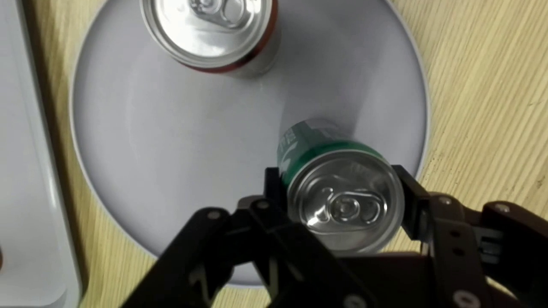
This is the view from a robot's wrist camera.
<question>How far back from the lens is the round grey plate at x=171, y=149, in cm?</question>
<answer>I'd say 25 centimetres.</answer>
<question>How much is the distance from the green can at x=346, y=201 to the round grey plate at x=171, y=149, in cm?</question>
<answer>Just about 16 centimetres.</answer>
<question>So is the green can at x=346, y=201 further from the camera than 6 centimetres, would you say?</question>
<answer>Yes.</answer>
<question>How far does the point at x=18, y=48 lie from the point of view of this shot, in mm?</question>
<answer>Its depth is about 224 millimetres.</answer>
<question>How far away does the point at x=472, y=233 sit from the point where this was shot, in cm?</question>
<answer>It's 9 centimetres away.</answer>
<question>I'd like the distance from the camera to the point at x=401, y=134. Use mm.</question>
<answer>Looks like 234 millimetres.</answer>
